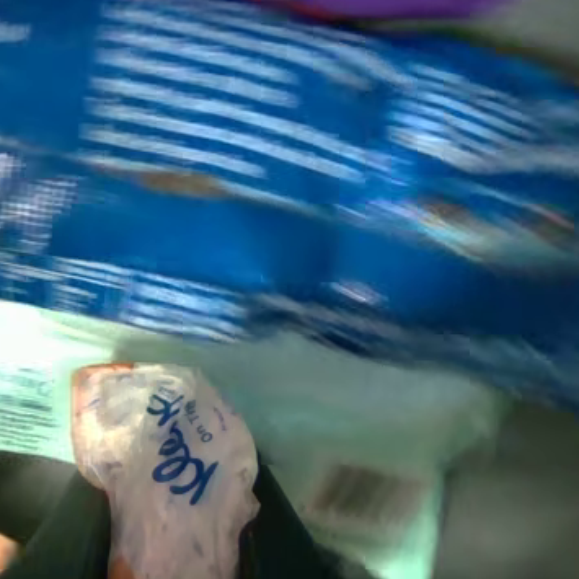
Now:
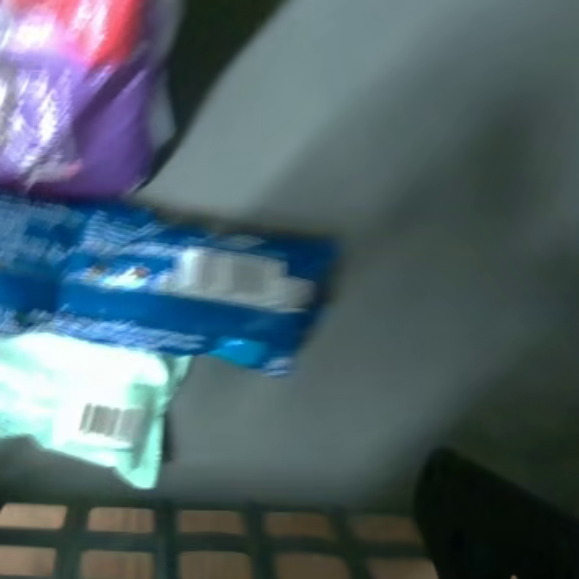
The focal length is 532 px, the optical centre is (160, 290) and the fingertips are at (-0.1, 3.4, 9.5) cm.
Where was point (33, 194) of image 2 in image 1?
[294, 13]
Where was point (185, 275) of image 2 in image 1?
out of view
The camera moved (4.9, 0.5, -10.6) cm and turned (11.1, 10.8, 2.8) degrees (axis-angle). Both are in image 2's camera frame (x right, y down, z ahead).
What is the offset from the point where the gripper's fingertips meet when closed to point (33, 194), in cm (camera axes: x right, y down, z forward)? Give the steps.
Same point in image 1: (294, 13)
Lens distortion: small
With the camera's turn undone = (294, 13) rotated by (-11.1, -10.8, -2.8) degrees = (175, 136)
Shift in x = 175 − 33 = 142 px
Pixels from centre = 175 − 160 = 15 px
Depth = (focal length × move right − pixels from centre × move ahead) / shift = (532 × 4.9 − 15 × (-10.6)) / 142 = (2606.8 − (-159)) / 142 = 2765.8 / 142 = 19.5 cm
Right of the camera = (x − centre x) × depth / focal length = (33 − 160) × 19.5 / 532 = -4.7 cm
Down from the camera = (y − centre y) × depth / focal length = (194 − 290) × 19.5 / 532 = -3.5 cm
From the fingertips = (right, down, depth) − fingertips = (-4.7, -3.5, 19.5) − (-0.1, 3.4, 9.5) = (-4.6, -6.9, 10.0) cm
Between the fingers? no
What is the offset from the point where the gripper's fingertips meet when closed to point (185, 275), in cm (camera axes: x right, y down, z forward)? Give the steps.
Same point in image 1: out of view, so can't triangulate
Depth ≈ 19.1 cm
Right of the camera = (x − centre x) × depth / focal length = (185 − 160) × 19.1 / 532 = 0.9 cm
Down from the camera = (y − centre y) × depth / focal length = (275 − 290) × 19.1 / 532 = -0.5 cm
From the fingertips = (right, down, depth) − fingertips = (0.9, -0.5, 19.1) − (-0.1, 3.4, 9.5) = (1.0, -3.9, 9.6) cm
Between the fingers? no
